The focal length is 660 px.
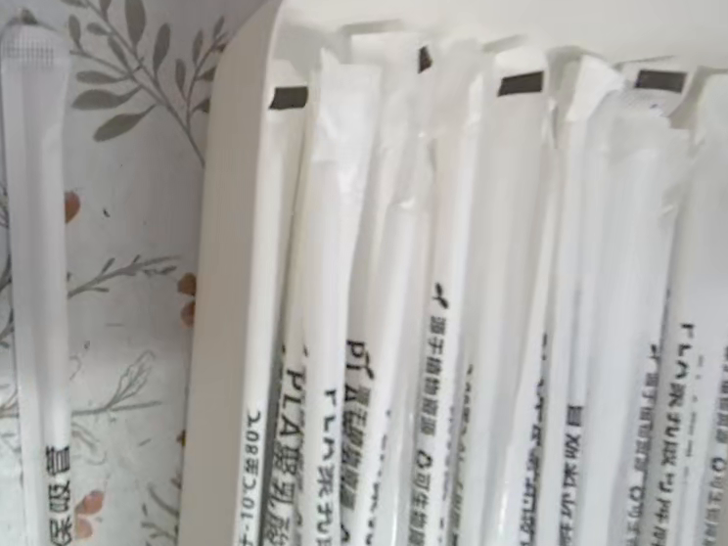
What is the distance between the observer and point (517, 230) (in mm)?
181

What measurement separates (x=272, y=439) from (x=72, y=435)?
4.3cm

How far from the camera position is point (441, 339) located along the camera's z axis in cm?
17.0

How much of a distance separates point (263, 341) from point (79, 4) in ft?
0.239

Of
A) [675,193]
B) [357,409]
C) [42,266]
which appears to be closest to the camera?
[42,266]

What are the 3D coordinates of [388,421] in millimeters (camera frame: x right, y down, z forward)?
(3, 31, 159)

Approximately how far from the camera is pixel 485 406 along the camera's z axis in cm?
18.3

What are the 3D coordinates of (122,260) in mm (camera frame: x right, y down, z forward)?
(-49, -2, 130)

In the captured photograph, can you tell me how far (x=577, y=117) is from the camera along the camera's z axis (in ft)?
0.624

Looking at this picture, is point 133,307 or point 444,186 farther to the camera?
point 444,186

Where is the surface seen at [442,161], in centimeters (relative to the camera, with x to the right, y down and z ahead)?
(1.6, -2.4, 16.7)

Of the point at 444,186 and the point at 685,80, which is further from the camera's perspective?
the point at 685,80

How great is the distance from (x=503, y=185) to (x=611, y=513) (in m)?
0.093

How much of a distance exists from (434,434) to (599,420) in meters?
0.054

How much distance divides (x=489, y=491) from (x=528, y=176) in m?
0.073

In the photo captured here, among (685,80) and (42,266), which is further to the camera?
(685,80)

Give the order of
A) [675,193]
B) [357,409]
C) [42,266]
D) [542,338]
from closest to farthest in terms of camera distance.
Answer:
[42,266] < [357,409] < [542,338] < [675,193]

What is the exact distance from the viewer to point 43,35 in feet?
0.372

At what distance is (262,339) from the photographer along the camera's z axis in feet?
0.432

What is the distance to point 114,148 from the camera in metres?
0.125

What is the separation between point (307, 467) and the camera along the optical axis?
14.7 cm

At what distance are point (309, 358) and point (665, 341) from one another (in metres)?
0.114

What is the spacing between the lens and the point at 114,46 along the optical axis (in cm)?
12.3
